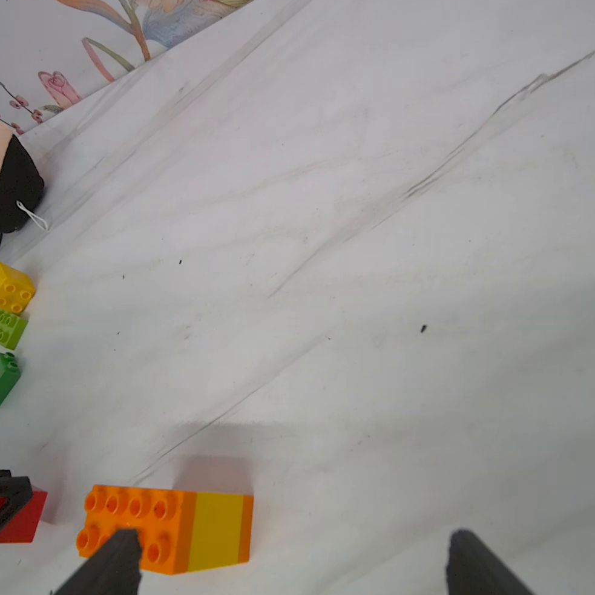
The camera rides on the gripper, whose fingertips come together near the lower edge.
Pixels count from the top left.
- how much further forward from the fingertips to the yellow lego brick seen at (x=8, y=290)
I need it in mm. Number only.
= 321
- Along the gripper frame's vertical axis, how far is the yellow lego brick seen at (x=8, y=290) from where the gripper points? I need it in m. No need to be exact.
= 0.06 down
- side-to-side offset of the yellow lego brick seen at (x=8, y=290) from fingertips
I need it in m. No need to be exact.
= 0.29 left
